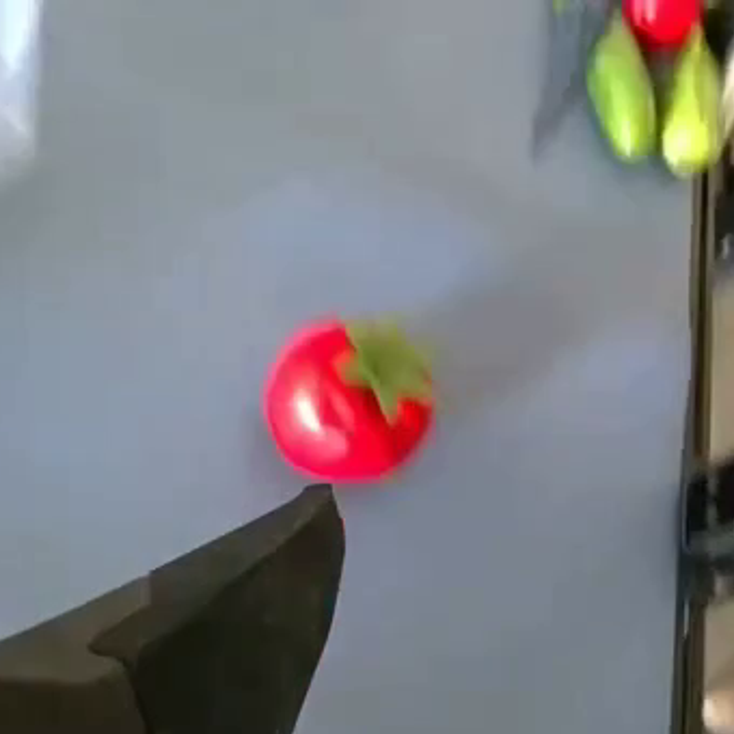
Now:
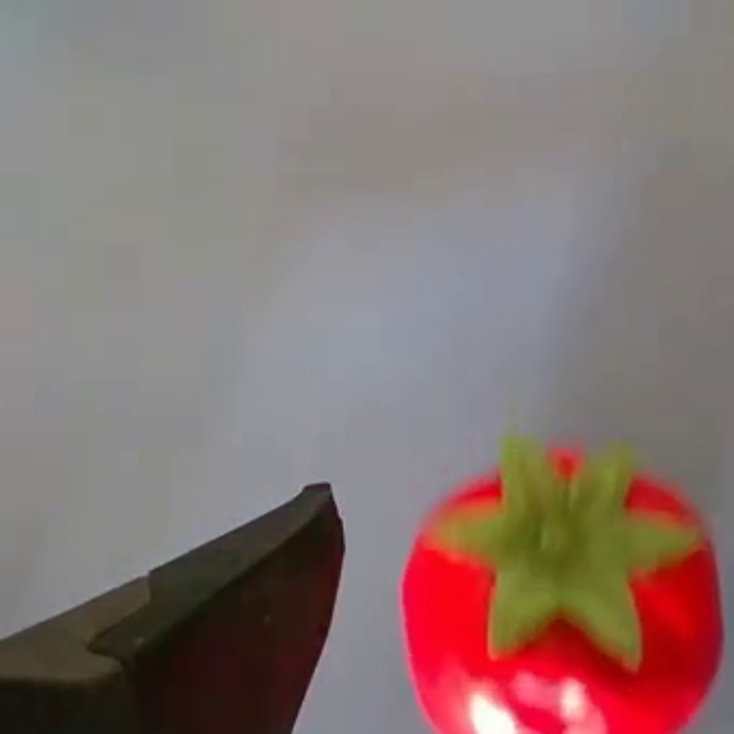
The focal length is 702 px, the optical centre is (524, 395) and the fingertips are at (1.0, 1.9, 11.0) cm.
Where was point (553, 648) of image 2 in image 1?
[358, 395]
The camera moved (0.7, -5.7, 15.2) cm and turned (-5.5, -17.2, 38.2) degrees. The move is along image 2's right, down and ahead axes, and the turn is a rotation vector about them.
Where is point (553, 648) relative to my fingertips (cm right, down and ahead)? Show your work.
In image 1: (358, 395)
Lens distortion: small
Corrected for the turn = (358, 395) rotated by (5.5, 17.2, -38.2) degrees = (570, 366)
Disparity in y = 366 - 648 = -282 px
Pixels from centre = 366 - 395 = -29 px
Depth = (focal length · move down - pixels from centre · move ahead) / disparity = (702 · (-5.7) - (-29) · 15.2) / (-282) = (-4001.4 - (-440.8)) / (-282) = -3560.6 / (-282) = 12.6 cm
Right of the camera = (x - centre x) · depth / focal length = (553 - 524) · 12.6 / 702 = 0.5 cm
Down from the camera = (y - centre y) · depth / focal length = (648 - 395) · 12.6 / 702 = 4.5 cm
From the fingertips = (right, down, depth) - fingertips = (0.5, 4.5, 12.6) - (1.0, 1.9, 11.0) = (-0.5, 2.6, 1.6) cm
Between the fingers? no
